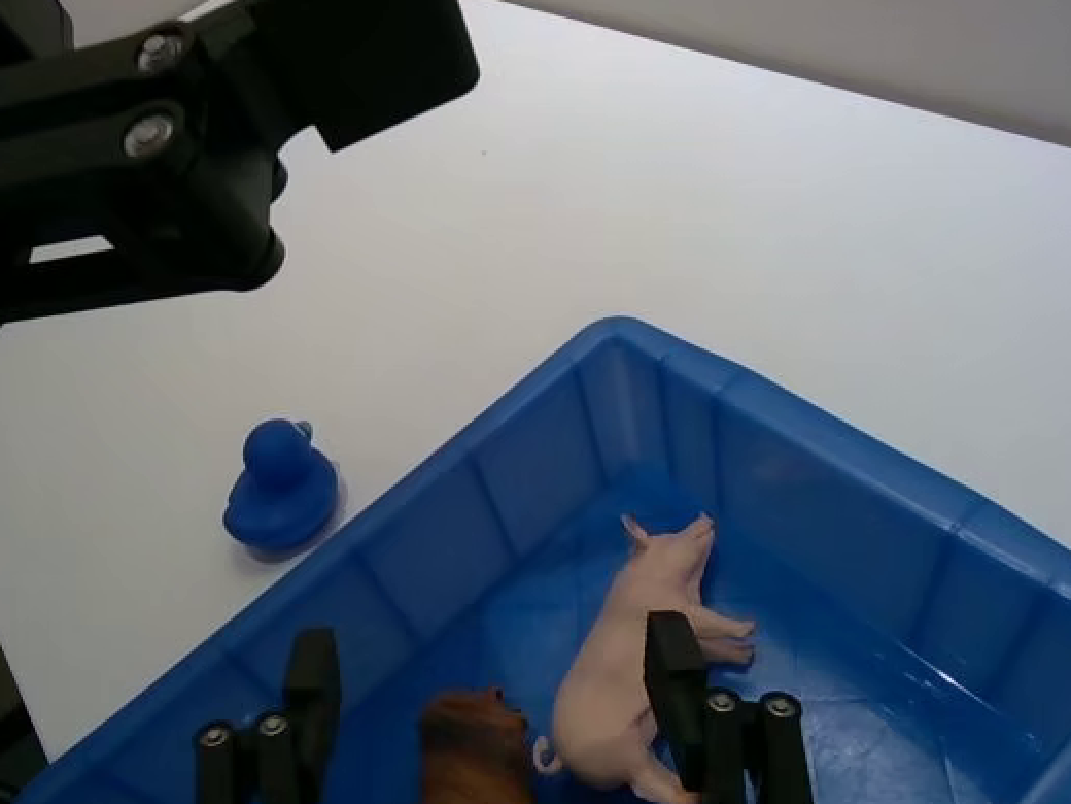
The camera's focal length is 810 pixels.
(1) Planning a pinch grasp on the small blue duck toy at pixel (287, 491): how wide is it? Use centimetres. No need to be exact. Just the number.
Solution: 4
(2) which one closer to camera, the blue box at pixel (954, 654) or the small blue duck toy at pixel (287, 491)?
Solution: blue box
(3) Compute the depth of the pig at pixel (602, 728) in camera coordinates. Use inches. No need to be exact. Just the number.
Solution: 9
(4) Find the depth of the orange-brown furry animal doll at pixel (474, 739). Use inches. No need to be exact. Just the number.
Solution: 9
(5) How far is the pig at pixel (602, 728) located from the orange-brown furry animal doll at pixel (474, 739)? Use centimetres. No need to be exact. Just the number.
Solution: 4
